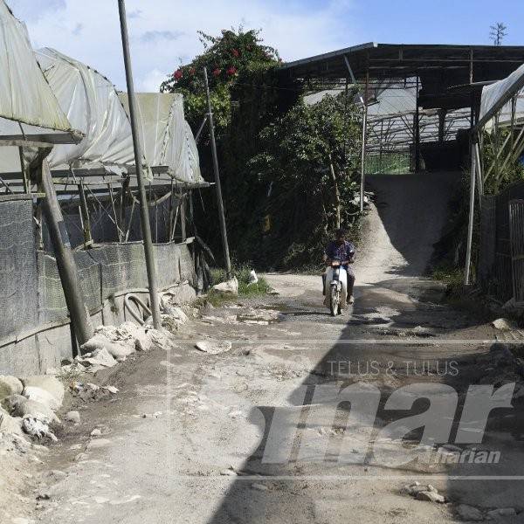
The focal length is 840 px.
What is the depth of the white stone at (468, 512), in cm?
503.5
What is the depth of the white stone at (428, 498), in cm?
525.8
